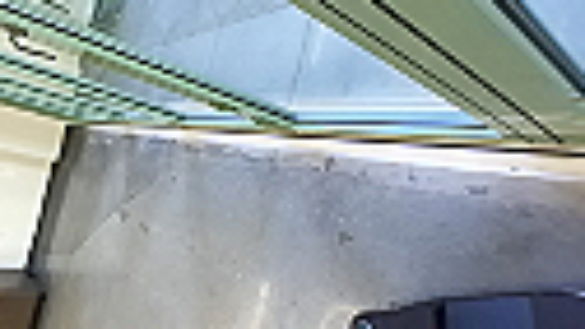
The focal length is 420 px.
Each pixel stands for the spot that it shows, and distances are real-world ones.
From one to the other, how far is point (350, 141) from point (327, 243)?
374 millimetres

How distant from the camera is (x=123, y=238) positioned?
268.1 centimetres

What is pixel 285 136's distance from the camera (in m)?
1.77

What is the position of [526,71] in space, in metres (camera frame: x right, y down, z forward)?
(0.372, -0.149, 0.692)

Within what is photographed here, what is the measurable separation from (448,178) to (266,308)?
85.1cm

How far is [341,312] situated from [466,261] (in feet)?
1.46

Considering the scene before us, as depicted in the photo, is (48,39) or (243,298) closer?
(48,39)

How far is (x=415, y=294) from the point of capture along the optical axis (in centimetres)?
122.8

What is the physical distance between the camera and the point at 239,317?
5.685ft

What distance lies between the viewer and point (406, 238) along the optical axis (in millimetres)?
1289

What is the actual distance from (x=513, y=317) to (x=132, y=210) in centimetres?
236.8

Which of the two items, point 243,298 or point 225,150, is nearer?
point 243,298

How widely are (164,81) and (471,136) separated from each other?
89.8 centimetres

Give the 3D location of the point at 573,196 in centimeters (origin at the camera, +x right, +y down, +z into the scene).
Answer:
(64.8, 7.5, 101.7)

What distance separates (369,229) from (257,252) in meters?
0.55

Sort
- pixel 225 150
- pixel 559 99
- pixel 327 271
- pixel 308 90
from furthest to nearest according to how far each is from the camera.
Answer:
1. pixel 225 150
2. pixel 308 90
3. pixel 327 271
4. pixel 559 99

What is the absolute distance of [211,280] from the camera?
1.92 m

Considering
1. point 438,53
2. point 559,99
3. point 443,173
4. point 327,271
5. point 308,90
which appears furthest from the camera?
point 308,90

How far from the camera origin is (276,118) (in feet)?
5.18

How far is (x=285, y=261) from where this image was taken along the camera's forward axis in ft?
5.30

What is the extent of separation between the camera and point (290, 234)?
1633 millimetres

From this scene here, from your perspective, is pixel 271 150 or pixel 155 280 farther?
pixel 155 280

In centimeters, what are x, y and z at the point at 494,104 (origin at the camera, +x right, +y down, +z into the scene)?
(39.6, -12.0, 85.3)
